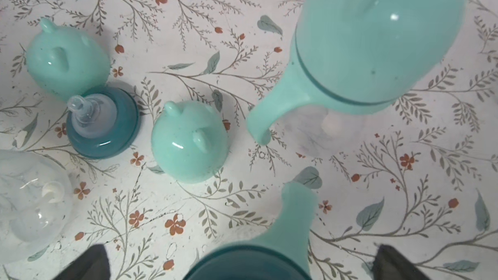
To point right at the loose cap near (69,63), I need to shift 16.1 cm to the left and 0.8 cm up.
The gap between the jaw tips and the capped bottle near (380,35) is about 9.1 cm.
Relative to the end effector, the loose collar near (103,128) falls on the left.
